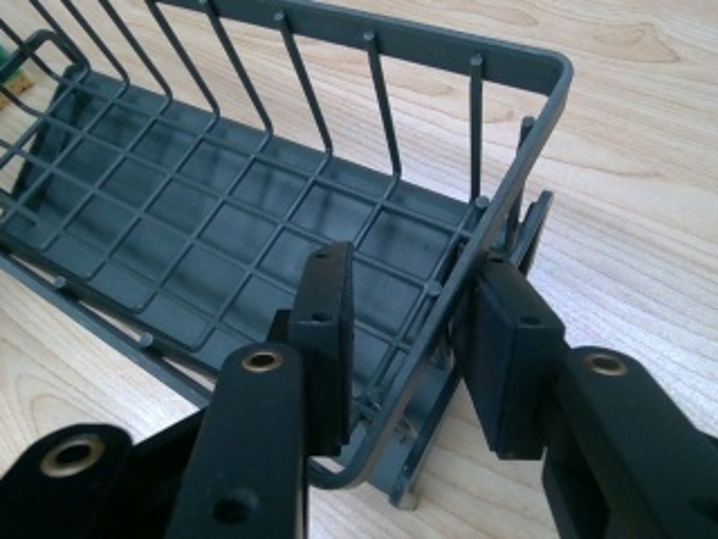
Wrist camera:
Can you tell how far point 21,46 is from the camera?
Roughly 0.209m.
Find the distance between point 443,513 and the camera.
Roughly 0.156m.
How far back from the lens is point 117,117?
Roughly 0.240m.
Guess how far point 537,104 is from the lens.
Roughly 0.214m.
